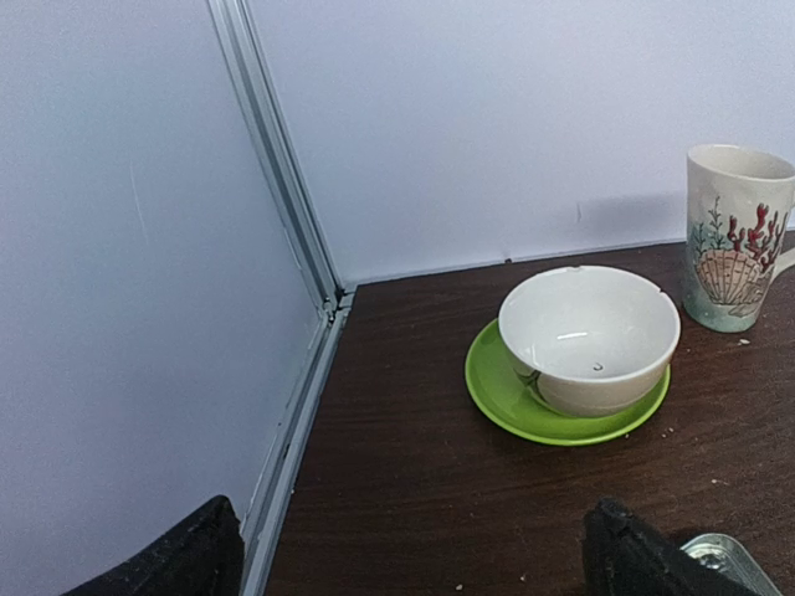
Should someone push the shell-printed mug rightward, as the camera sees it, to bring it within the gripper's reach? No
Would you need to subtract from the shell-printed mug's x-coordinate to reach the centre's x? Yes
